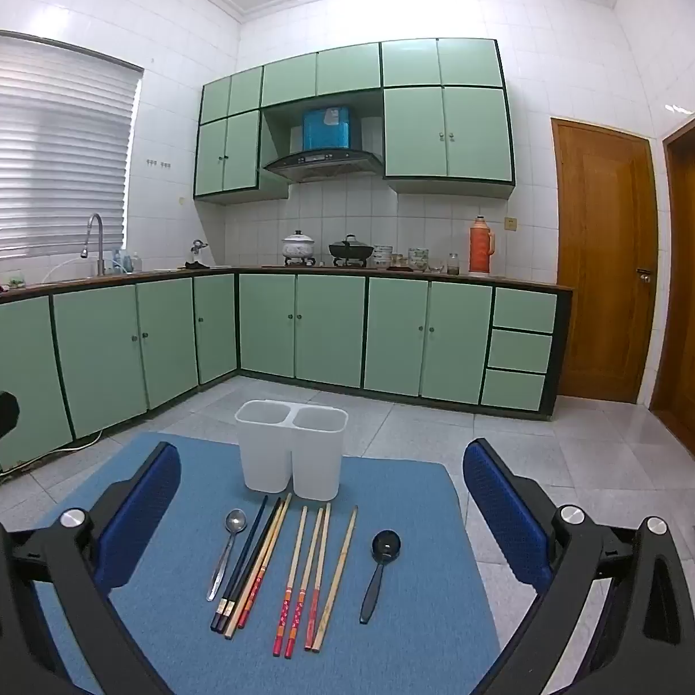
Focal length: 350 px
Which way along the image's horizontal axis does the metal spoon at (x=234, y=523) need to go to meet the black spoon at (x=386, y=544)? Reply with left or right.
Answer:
right
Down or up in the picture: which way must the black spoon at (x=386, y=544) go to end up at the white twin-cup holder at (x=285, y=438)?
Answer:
up
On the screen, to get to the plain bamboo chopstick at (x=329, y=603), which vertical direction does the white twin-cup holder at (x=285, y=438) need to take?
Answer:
down
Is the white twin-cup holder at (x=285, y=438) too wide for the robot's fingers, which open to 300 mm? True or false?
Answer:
false
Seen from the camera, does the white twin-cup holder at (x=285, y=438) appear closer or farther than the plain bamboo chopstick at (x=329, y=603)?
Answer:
farther
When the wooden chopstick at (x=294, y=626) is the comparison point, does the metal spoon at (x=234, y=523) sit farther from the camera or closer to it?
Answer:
farther
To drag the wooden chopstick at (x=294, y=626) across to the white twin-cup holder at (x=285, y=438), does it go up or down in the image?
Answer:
up
